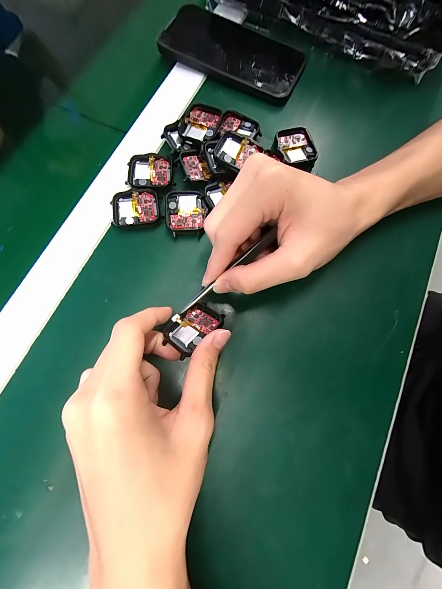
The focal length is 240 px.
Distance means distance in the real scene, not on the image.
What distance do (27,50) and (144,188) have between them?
4.252 ft

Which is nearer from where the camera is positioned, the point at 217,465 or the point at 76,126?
the point at 217,465

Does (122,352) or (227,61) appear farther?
(227,61)

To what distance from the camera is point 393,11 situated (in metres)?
0.23

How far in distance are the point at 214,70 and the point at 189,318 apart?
27.9cm

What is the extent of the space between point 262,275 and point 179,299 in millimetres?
84

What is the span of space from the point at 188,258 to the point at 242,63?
0.32 metres

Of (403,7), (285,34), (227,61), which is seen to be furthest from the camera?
(227,61)

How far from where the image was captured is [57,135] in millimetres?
1054

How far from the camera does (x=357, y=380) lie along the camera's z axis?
0.20m

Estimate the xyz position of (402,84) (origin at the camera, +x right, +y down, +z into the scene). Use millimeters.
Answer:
(213, -247, 285)

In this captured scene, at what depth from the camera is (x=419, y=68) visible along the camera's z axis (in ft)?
0.87

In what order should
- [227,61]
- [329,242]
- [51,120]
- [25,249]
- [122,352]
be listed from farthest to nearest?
[51,120], [25,249], [227,61], [329,242], [122,352]

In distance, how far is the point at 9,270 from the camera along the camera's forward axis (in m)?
0.79

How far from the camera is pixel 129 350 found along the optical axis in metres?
0.14

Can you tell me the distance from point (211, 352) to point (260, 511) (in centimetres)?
12.7

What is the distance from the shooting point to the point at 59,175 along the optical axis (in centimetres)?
110.4

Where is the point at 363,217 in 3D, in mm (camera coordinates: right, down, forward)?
(110, -59, 187)

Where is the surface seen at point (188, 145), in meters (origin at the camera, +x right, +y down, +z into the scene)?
(-0.033, -0.151, 0.247)

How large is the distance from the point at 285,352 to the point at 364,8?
0.35m

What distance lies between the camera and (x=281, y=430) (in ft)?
0.64

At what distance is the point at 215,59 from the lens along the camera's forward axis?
366 millimetres

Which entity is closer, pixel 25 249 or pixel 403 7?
pixel 403 7
